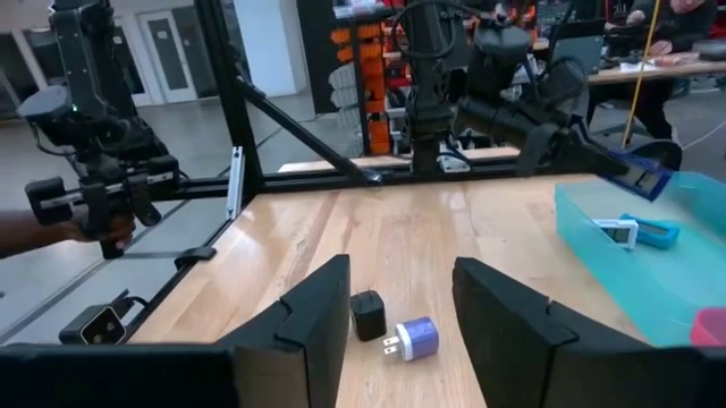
**Question:** What's the depth to point (395, 362) (inches)?
**Answer:** Around 13.8 inches

**Question:** Point (236, 213) or point (359, 265): which one is nearer the camera?
**Answer:** Point (359, 265)

**Question:** Depth estimate for point (195, 52), please. Give it in inches.
**Answer:** Around 186.3 inches

**Question:** So is point (314, 36) further from the camera than 120 inches, would you say? Answer yes or no.
**Answer:** Yes

**Question:** Camera distance of point (574, 125) (inches)?
**Answer:** Around 16.8 inches

**Question:** Checking: how far is point (439, 306) from my camera right now (inches)?
**Answer:** Around 16.2 inches

**Question:** need distance point (195, 52) to point (314, 36)
Give it in inches.
**Answer:** Around 69.7 inches

